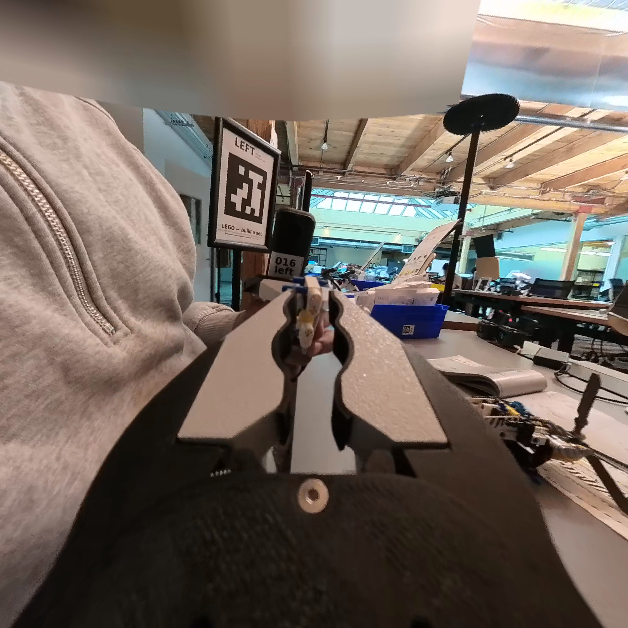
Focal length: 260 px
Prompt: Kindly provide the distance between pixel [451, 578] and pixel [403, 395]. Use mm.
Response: 39mm

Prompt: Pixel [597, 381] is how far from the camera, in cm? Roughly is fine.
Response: 25cm

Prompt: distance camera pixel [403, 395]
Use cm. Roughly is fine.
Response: 7cm

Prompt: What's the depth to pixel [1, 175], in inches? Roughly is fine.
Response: 5in

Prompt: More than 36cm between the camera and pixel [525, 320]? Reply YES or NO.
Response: YES

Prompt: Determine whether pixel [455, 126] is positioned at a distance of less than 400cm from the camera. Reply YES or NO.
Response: YES

